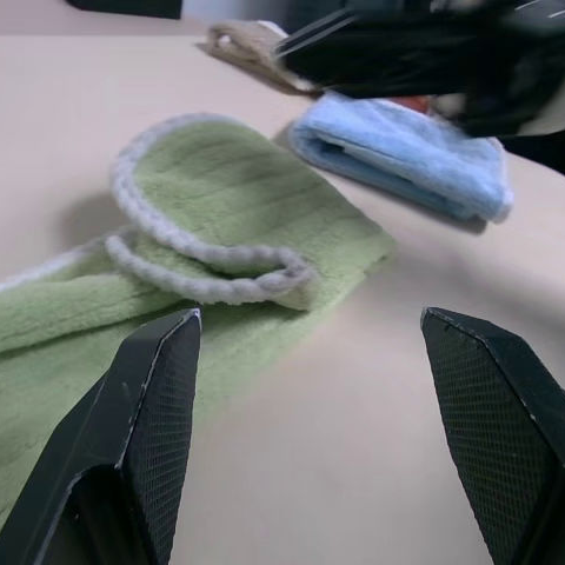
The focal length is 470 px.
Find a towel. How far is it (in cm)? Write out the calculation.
Location: (404, 152)
Edges: (304, 116), (511, 192)
Size in the image = √((511 − 304)² + (192 − 116)²) = 221 px
True size ≈ 17.3 cm
Depth = focal length × true size ÷ size in the image = 470 × 17.3 ÷ 221 = 36.8 cm
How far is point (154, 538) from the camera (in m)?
0.065
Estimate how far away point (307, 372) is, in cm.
19.0
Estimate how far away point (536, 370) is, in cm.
7.0
